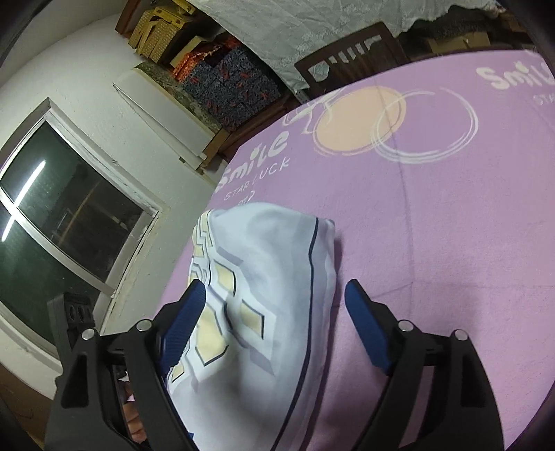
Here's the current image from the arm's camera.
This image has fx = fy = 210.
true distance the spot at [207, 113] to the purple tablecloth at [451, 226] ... 59.6 in
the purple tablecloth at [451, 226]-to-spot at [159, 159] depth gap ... 37.9 in
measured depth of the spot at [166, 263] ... 42.5 in
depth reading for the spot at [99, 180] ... 35.4 in
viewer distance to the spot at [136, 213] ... 42.3 in
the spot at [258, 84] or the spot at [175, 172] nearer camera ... the spot at [258, 84]
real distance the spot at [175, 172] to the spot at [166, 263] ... 21.3 in
